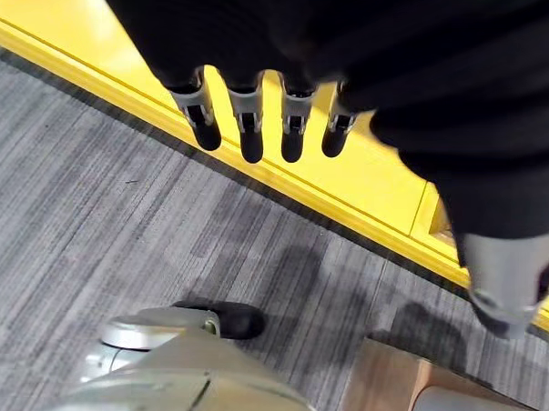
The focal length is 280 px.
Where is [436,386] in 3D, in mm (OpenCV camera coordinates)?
(260, 291, 430)

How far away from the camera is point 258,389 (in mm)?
178

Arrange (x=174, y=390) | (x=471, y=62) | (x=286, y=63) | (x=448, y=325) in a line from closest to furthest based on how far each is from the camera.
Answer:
1. (x=471, y=62)
2. (x=286, y=63)
3. (x=174, y=390)
4. (x=448, y=325)

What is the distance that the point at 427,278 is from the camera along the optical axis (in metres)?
0.674

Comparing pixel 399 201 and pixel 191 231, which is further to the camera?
pixel 191 231

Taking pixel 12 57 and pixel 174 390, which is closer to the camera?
pixel 174 390

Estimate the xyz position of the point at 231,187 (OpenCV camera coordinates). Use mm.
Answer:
(-93, -38, 627)

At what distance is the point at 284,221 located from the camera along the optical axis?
0.635 meters

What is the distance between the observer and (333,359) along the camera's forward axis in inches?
22.76

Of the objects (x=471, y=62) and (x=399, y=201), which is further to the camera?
(x=399, y=201)

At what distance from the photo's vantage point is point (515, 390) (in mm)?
641

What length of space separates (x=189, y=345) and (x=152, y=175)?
444 mm

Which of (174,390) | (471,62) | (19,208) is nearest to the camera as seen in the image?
(471,62)

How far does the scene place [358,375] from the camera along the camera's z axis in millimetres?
574

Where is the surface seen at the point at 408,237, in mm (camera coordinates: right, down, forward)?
(225, 55, 469)

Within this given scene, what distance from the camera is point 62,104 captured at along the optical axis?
0.598 meters

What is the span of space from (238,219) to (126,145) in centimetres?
27.2

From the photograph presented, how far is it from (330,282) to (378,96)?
23.37 inches

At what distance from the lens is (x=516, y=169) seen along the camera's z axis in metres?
0.075

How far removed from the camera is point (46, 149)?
0.569 metres

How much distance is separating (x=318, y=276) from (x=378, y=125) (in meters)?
0.568

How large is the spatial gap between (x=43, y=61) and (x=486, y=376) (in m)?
1.059

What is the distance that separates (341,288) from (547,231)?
0.569 meters
